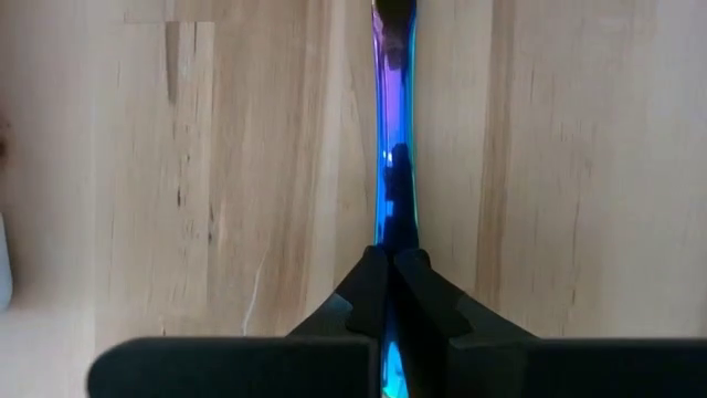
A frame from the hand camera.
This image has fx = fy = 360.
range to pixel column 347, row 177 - 10 cm
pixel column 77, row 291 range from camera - 12 cm
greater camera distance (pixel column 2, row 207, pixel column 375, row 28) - pixel column 2, row 207
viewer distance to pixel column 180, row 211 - 11 cm
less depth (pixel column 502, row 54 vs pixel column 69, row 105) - pixel column 502, row 54
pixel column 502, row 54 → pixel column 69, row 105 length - 13 cm
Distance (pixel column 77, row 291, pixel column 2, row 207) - 4 cm
